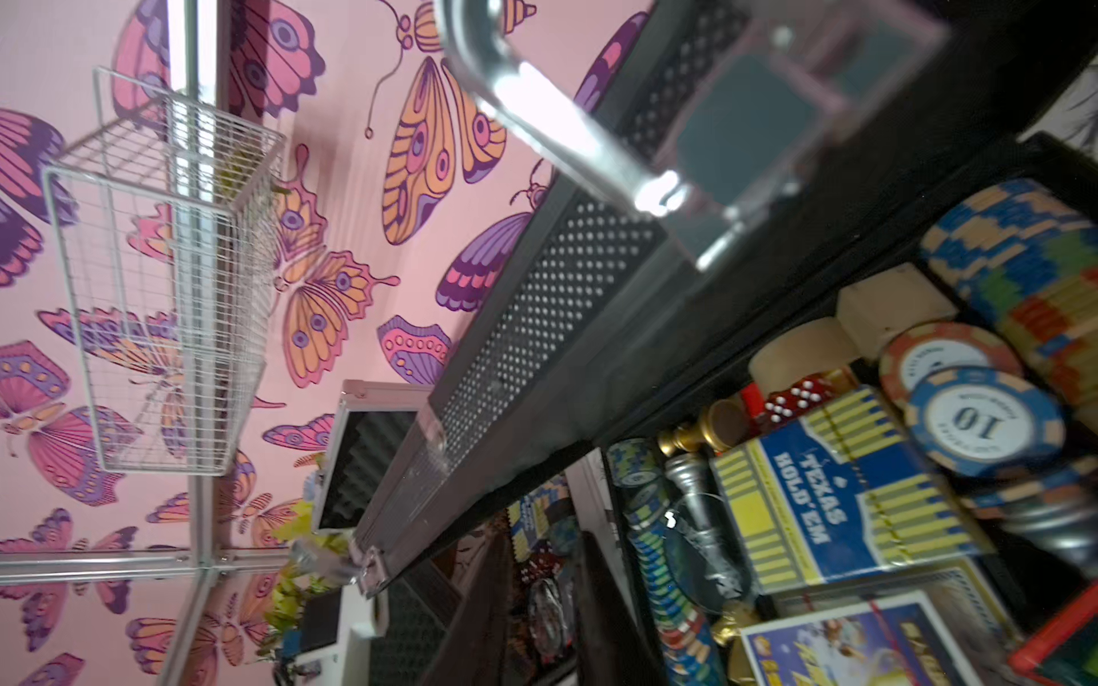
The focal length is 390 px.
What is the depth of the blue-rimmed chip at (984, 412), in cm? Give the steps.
Physical size ~ 3.6 cm
Edge pixels: (982, 477), (987, 368)
Apparent size = sqrt((987 - 982)**2 + (477 - 368)**2) = 109 px
Depth = focal length * physical size / apparent size = 390 * 3.6 / 109 = 12.9 cm
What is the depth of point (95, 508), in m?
0.608
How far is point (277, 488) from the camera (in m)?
0.680
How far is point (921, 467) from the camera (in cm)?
15.2
